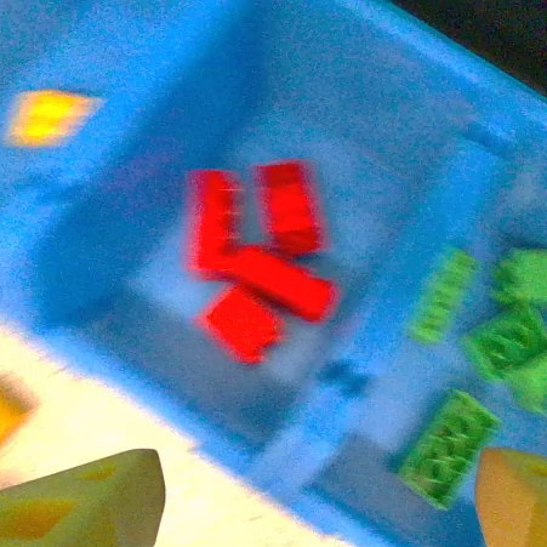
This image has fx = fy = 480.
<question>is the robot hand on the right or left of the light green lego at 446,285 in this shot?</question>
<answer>Left</answer>
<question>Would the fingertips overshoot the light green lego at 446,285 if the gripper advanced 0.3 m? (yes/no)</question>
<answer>Yes</answer>
